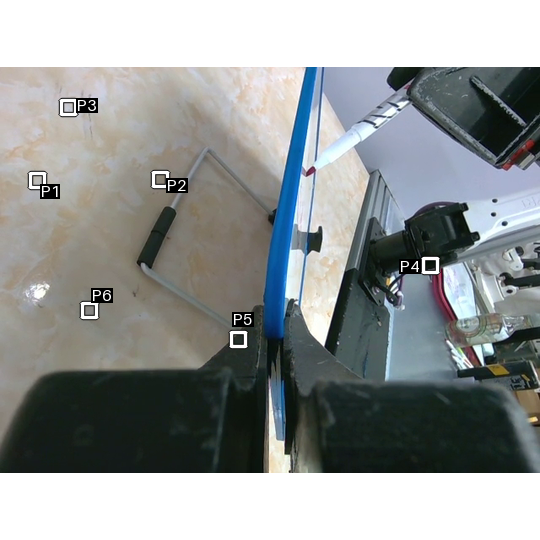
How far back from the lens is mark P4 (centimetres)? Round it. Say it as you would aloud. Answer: Forty-nine centimetres.
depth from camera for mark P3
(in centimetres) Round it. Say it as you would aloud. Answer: Twenty-two centimetres.
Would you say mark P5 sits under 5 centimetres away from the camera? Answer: No.
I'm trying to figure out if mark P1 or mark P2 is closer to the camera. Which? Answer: Mark P1.
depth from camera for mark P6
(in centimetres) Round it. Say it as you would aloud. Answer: Nineteen centimetres.
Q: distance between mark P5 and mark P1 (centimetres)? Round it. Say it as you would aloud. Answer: Seventeen centimetres.
